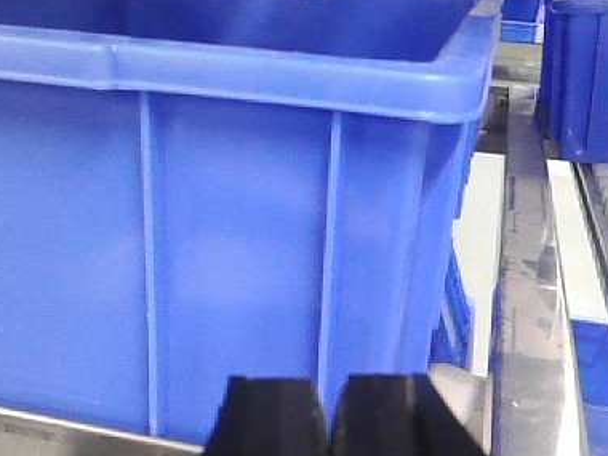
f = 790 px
Now find how far the large blue bin at pixel 133,210 is from point 370,296.
Options: 0.06m | 0.15m | 0.09m
0.09m
What depth does the camera see the large blue bin at pixel 133,210 at?
Options: 0.52m | 0.28m | 0.16m | 0.94m
0.28m
Range to point 223,116?
Options: 0.56m | 0.26m
0.26m
